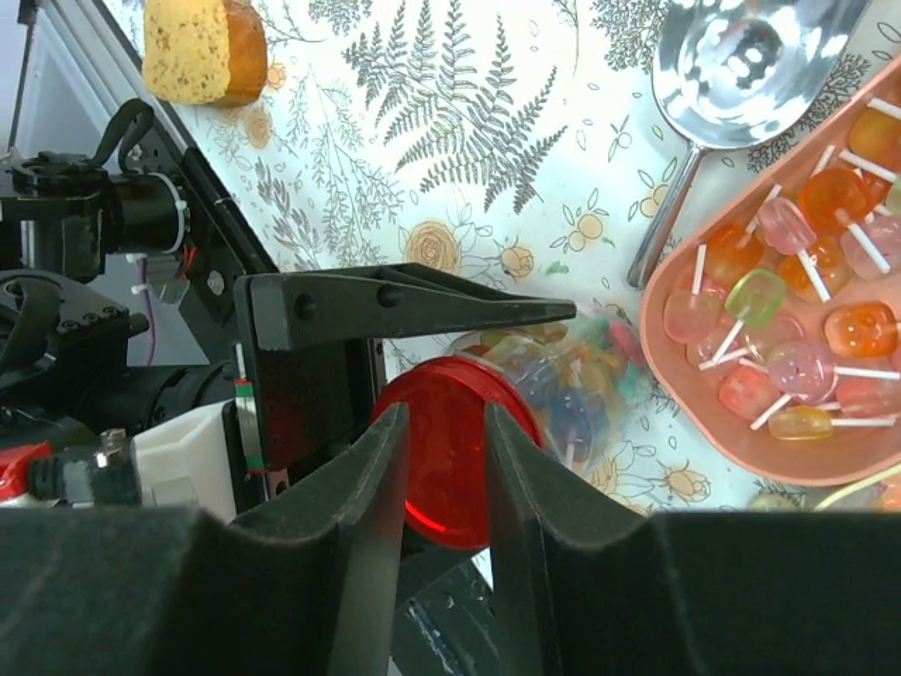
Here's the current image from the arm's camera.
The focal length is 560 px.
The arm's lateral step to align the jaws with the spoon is 11.2 cm to the right.
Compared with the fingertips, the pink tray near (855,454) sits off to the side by 14.7 cm to the right.
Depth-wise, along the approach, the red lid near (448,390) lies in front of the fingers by 2.4 cm.
